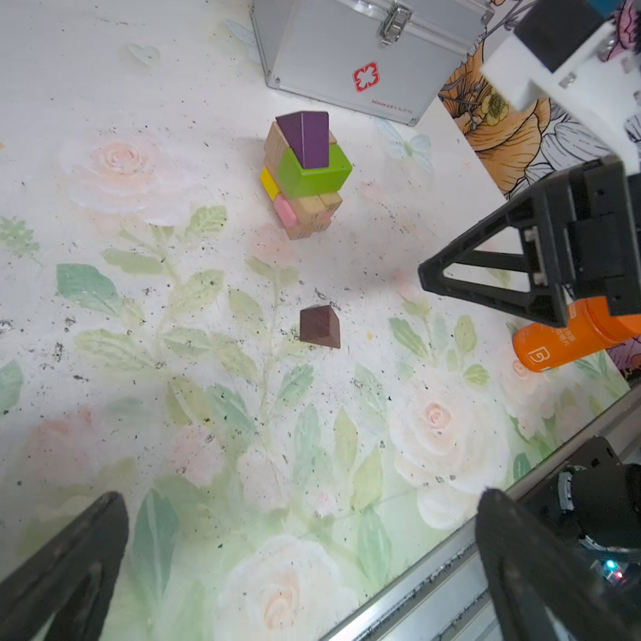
How far left or right, up or down, and forward or back must the fingertips move to reach the purple block at pixel (x=304, y=125)?
(1) right 0.4 centimeters; down 8.0 centimeters; forward 26.7 centimeters
(2) right 0.4 centimeters; up 8.0 centimeters; forward 26.7 centimeters
2

gripper axis vs the yellow block at pixel (x=265, y=177): inside 2 centimeters?
(1) No
(2) Yes
1

In the wrist-mounted camera's frame, is an up or a down shift needed to point at the lime-green block at pixel (x=301, y=183)?
(1) up
(2) down
1

Exercise: find the lateral displacement from the fingertips to the orange bottle.
(1) left 27.4 centimeters
(2) right 27.4 centimeters
2

How far does the TCP still need to travel forward to reach the level of the yellow block at pixel (x=265, y=177)?
(1) 65.9 centimeters
(2) 31.8 centimeters
2

